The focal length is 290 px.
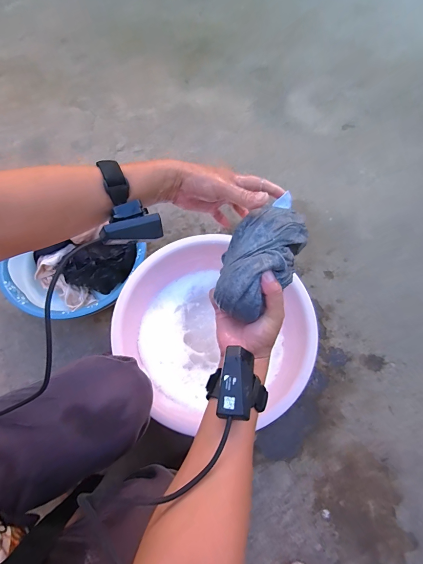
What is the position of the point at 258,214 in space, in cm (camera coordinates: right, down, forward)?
(6.1, -8.8, 38.2)

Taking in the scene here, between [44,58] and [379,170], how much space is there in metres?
1.498

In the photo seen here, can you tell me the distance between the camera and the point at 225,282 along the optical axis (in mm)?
355

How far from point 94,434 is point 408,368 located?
844mm

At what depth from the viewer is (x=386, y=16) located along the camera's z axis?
1.527m

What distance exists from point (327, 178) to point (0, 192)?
1070mm

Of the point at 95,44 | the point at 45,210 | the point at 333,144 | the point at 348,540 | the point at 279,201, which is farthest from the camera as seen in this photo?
the point at 95,44

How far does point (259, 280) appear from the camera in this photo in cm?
33.7

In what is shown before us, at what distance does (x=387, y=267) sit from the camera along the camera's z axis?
94.3 cm

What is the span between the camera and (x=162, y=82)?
4.021ft

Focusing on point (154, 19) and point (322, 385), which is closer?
point (322, 385)

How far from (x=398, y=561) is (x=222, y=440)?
2.493 feet

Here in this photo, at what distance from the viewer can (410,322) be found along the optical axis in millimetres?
870

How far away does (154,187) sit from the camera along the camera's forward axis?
359mm

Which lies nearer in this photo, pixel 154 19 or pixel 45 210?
pixel 45 210

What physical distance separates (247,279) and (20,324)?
788 millimetres

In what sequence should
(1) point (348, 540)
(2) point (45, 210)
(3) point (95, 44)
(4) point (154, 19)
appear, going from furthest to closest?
(4) point (154, 19) → (3) point (95, 44) → (1) point (348, 540) → (2) point (45, 210)

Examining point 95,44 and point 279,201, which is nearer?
point 279,201

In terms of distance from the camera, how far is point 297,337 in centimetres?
72.4

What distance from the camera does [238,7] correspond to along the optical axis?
4.971 feet

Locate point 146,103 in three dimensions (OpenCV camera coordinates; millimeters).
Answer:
(-270, -737, 1211)

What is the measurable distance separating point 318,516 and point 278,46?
72.65 inches

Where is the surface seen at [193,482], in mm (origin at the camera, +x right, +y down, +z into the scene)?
(-17, 182, 266)
